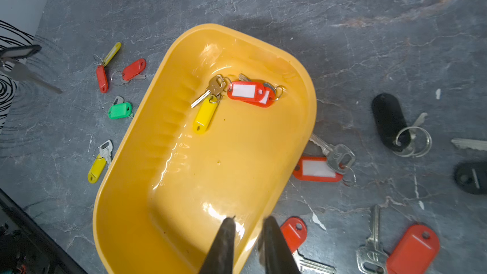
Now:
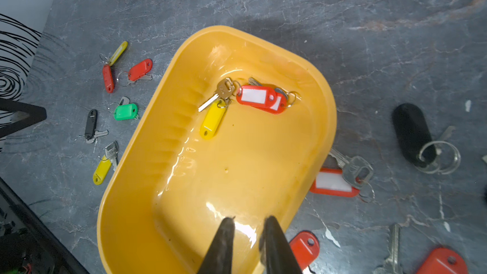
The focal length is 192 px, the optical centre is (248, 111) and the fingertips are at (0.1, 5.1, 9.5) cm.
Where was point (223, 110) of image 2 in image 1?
[214, 105]
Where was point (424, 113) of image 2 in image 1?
[400, 102]
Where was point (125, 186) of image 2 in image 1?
[119, 182]
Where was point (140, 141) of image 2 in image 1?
[133, 138]
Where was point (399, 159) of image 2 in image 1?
[378, 145]
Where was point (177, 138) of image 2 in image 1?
[170, 134]
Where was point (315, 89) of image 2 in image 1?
[299, 82]
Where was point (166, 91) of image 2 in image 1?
[159, 88]
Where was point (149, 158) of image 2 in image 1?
[143, 154]
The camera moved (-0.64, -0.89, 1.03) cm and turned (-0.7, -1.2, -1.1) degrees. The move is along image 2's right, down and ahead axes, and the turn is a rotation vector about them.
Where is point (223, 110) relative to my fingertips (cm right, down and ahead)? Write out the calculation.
Match in image 1: (214, 105)
Lens distortion: small
Corrected for the turn = (214, 105) rotated by (0.7, 1.2, 1.1) degrees = (218, 102)
Parallax in y = 102 − 110 = -8 px, too small to triangulate
Estimated depth ≈ 23.0 cm
Right of the camera = (x − centre x) × depth / focal length = (223 − 248) × 23.0 / 192 = -3.0 cm
Down from the camera = (y − centre y) × depth / focal length = (110 − 111) × 23.0 / 192 = -0.1 cm
From the fingertips = (right, down, depth) − fingertips = (-3.0, -0.1, 23.0) − (0.1, 5.1, 9.5) = (-3.1, -5.2, 13.5) cm
Would the fingertips close on that exact spot? no
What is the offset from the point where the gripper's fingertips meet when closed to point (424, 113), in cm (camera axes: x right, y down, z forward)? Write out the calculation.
Match in image 1: (400, 102)
Lens distortion: small
Corrected for the turn = (400, 102) rotated by (0.7, 1.2, 1.1) degrees = (407, 102)
Parallax in x = 407 − 424 = -17 px
Pixels from centre = 407 − 248 = 159 px
Depth = (focal length × move right − pixels from centre × move ahead) / parallax = (192 × (-0.64) − 159 × 1.03) / (-17) = (-122.88 − 163.77) / (-17) = -286.65 / (-17) = 16.9 cm
Right of the camera = (x − centre x) × depth / focal length = (424 − 248) × 16.9 / 192 = 15.5 cm
Down from the camera = (y − centre y) × depth / focal length = (113 − 111) × 16.9 / 192 = 0.2 cm
From the fingertips = (right, down, depth) − fingertips = (15.5, 0.2, 16.9) − (0.1, 5.1, 9.5) = (15.4, -4.9, 7.4) cm
Would the fingertips close on that exact spot? no
